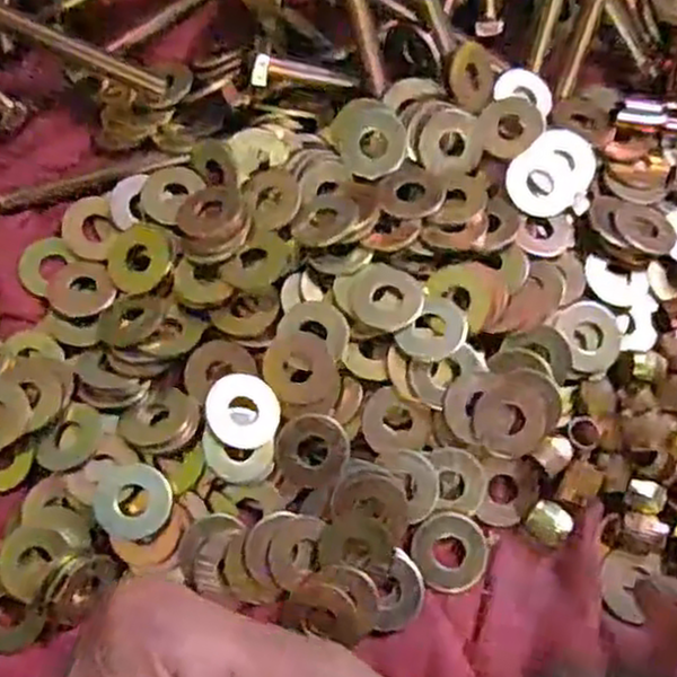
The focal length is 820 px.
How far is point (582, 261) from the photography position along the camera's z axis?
11.75 inches

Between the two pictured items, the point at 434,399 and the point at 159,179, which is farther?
the point at 159,179

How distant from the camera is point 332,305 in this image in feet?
0.926

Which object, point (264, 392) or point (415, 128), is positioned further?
point (415, 128)

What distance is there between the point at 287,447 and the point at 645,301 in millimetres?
140

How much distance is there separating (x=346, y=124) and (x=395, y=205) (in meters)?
0.038

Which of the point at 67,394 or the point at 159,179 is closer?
the point at 67,394

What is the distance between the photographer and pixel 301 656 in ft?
0.634

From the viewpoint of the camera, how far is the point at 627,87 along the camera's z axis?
33.4 centimetres

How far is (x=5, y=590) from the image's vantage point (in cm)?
25.4

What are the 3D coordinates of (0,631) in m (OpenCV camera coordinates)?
(-0.108, 0.094, 0.250)

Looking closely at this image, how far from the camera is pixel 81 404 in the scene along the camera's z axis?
27.1 cm

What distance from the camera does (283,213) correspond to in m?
0.294

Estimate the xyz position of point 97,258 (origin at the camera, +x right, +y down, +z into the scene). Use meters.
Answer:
(-0.089, -0.029, 0.295)

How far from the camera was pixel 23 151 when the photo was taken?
0.305 meters

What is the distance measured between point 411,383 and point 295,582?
0.248 ft

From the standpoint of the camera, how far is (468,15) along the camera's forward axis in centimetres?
33.0

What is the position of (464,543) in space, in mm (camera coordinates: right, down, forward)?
(41, 68, 269)

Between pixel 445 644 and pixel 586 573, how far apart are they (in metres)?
0.051

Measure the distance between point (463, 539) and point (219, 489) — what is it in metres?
0.082

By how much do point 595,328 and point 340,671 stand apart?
0.154 meters
